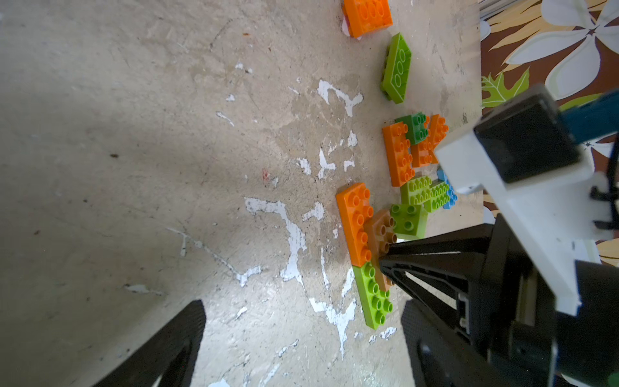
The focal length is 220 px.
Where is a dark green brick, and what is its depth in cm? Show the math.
Pixel: (417, 129)
Opposite edges: (409, 115), (416, 144)
Span in pixels = √((416 − 409)² + (144 − 115)²) = 30 px
Physical span ≈ 3.2 cm
Depth = focal length × physical span / span in pixels = 220 × 3.2 / 30 = 23.5 cm
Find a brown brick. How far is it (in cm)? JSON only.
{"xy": [382, 231], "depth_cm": 19.7}
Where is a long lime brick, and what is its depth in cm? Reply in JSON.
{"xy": [373, 298], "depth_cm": 20.4}
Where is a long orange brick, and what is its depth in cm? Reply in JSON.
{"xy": [354, 221], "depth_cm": 18.4}
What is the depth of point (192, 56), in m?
0.113
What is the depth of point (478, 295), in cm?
11.9
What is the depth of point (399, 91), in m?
0.245
